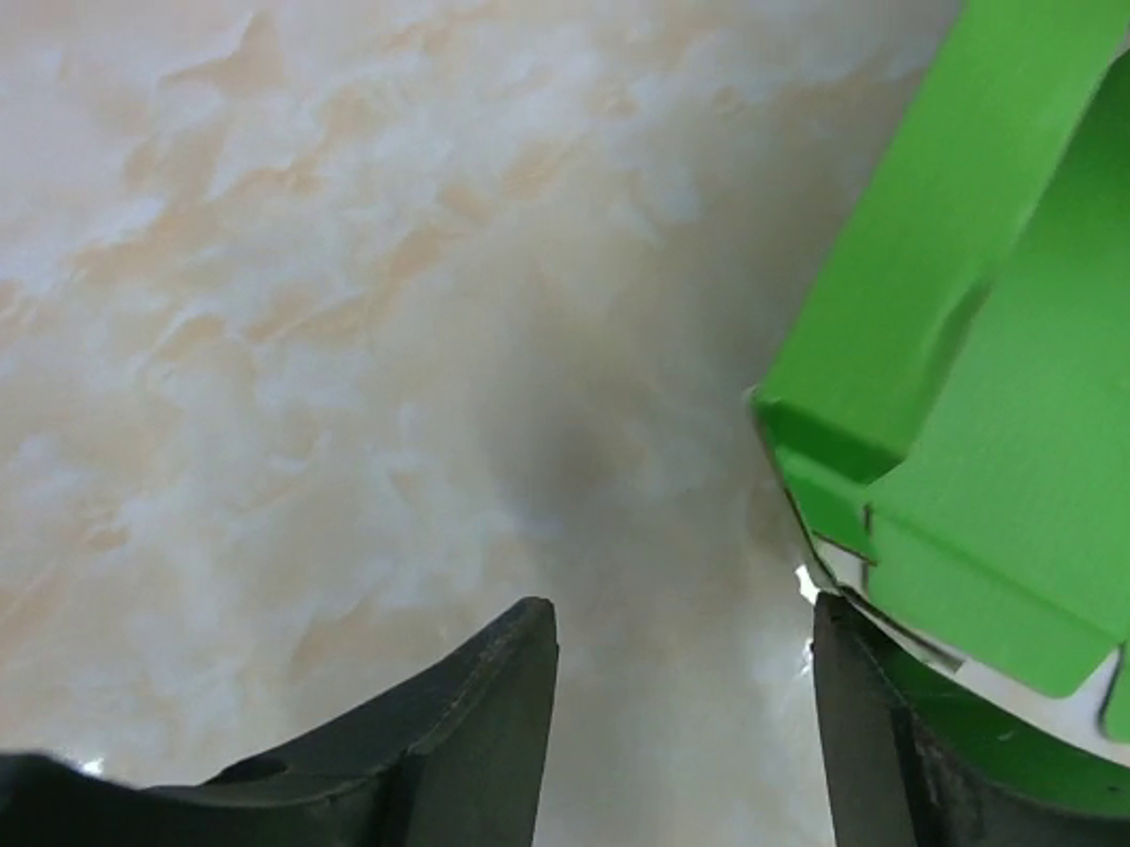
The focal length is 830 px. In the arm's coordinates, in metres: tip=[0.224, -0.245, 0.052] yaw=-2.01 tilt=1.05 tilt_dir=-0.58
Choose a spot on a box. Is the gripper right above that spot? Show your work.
Box: at (1069, 425)
Where the gripper would land: (640, 622)
Offset right in the picture ≈ 0.111 m
Offset up in the picture ≈ 0.051 m
Picture right, in the arm's axes = (cos(yaw), sin(yaw)) = (cos(-2.01), sin(-2.01)) = (-0.425, -0.905)
Picture up, in the arm's axes = (-sin(yaw), cos(yaw)) = (0.905, -0.425)
Move = offset right × picture right + offset up × picture up = 0.111 × (-0.425, -0.905) + 0.051 × (0.905, -0.425) = (-0.001, -0.122) m
Goal = tip + move = (0.224, -0.245) + (-0.001, -0.122) = (0.223, -0.367) m
Distance to move = √((-0.001)² + (-0.122)²) = 0.122 m
Lined up (within 0.02 m)? 0.122 ≥ 0.02, so no
